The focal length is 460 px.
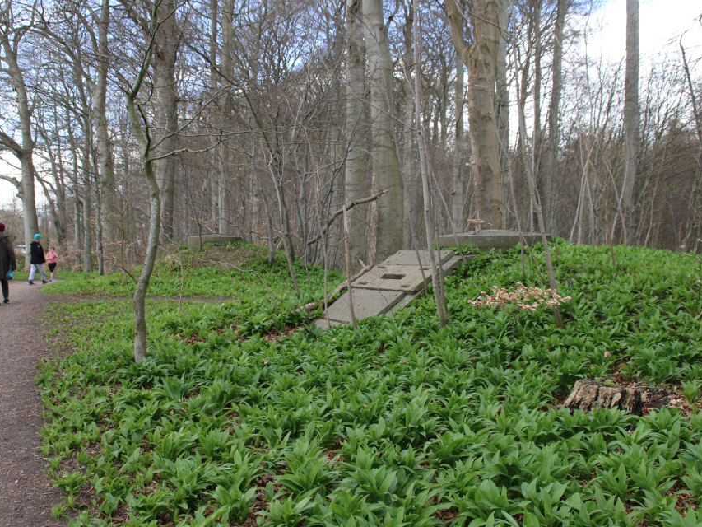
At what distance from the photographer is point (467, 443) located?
9.39 feet

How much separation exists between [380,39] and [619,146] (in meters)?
10.0

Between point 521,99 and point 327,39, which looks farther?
point 327,39

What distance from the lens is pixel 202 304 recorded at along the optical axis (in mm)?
7573

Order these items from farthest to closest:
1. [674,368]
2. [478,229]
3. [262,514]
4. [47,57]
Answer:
[47,57]
[478,229]
[674,368]
[262,514]

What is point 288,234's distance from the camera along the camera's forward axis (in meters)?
9.08

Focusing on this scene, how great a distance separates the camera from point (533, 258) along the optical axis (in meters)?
5.32

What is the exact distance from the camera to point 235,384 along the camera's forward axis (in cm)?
402

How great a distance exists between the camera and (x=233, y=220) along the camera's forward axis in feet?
70.0

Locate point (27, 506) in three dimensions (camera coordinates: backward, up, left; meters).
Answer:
(-2.68, -1.45, 1.93)

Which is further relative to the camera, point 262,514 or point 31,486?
point 31,486

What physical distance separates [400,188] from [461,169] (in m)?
4.35

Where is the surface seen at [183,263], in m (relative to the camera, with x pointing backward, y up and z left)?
(-11.97, 0.01, 4.41)

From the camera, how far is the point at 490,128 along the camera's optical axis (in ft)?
26.7

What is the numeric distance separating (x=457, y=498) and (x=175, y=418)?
2.22 metres

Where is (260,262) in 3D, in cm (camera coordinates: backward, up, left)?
(-1222, 3, 243)

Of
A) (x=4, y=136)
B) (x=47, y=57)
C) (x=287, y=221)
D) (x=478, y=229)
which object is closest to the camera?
(x=478, y=229)

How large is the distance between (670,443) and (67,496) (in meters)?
3.64

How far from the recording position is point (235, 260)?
40.0 feet

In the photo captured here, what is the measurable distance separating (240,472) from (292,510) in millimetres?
521

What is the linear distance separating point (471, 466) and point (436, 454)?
9.7 inches

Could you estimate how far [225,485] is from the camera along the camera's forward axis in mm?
2667

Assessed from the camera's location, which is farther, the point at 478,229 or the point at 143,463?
the point at 478,229
